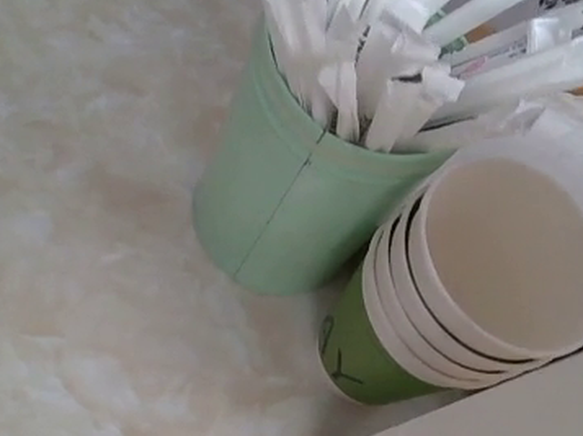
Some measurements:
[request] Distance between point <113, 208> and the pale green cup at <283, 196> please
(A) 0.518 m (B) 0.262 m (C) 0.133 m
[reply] (C)
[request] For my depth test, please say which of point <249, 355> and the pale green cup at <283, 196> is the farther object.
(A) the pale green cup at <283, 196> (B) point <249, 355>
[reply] (B)
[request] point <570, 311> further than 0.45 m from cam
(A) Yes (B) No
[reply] (B)
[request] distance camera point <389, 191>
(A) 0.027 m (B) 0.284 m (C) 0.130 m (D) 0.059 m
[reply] (B)
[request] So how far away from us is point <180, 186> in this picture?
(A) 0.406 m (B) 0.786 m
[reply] (A)
